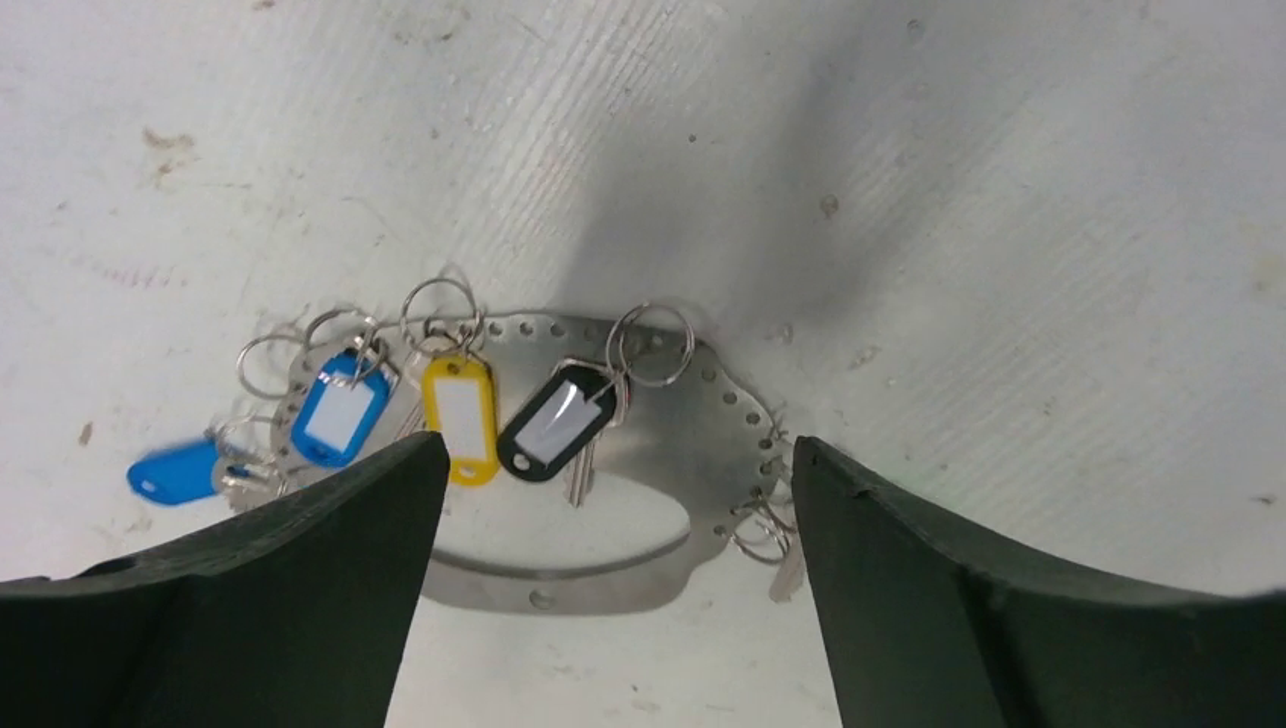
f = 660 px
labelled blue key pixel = column 340, row 410
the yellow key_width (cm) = 2.3
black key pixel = column 552, row 425
